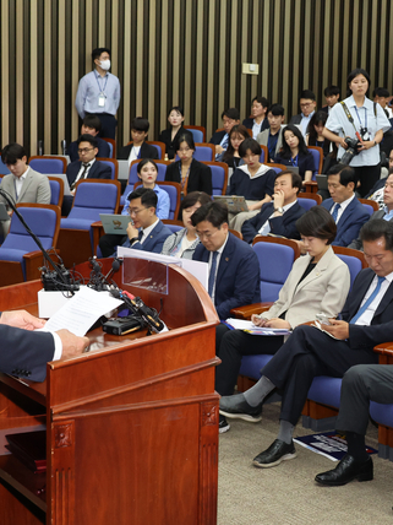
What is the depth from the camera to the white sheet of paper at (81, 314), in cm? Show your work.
Edge pixels: (40, 329), (122, 302)
True span across the line of sight ≈ 21.0 cm
Span in pixels = √((122 - 40)² + (329 - 302)²) = 86 px
Focal length ≈ 770 px
Distance = focal length · true span / span in pixels = 770 · 21.0 / 86 = 188.0 cm
